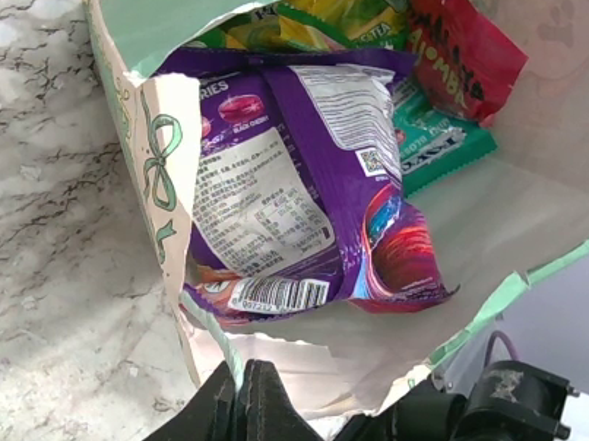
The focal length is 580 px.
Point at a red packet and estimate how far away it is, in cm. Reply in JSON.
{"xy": [459, 38], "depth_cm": 26.1}
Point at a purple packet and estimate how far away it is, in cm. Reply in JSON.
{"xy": [295, 184], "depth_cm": 21.7}
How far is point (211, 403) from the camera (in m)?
0.108
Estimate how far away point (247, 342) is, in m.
0.218
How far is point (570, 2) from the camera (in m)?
0.236
